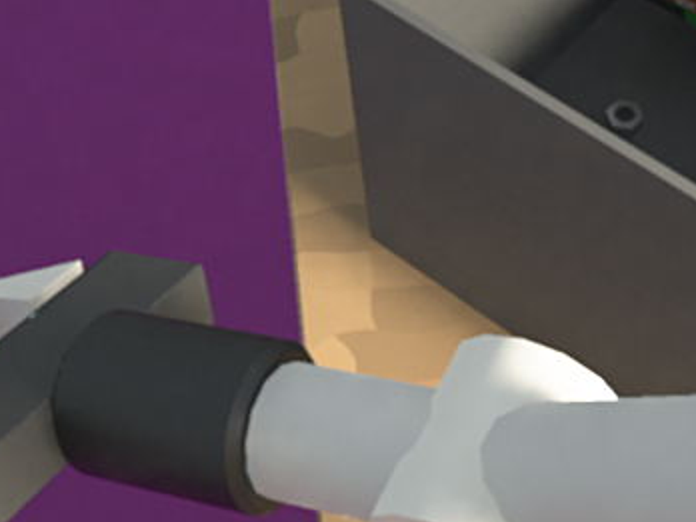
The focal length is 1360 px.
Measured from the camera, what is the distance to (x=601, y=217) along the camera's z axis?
487 millimetres

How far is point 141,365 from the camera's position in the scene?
407 mm

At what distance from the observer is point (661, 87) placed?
67.5cm

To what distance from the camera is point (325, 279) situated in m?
0.635

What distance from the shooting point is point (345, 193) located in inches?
25.98

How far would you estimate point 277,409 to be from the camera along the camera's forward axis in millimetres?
391

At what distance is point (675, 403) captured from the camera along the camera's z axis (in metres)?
0.309

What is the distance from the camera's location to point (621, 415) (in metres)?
0.317
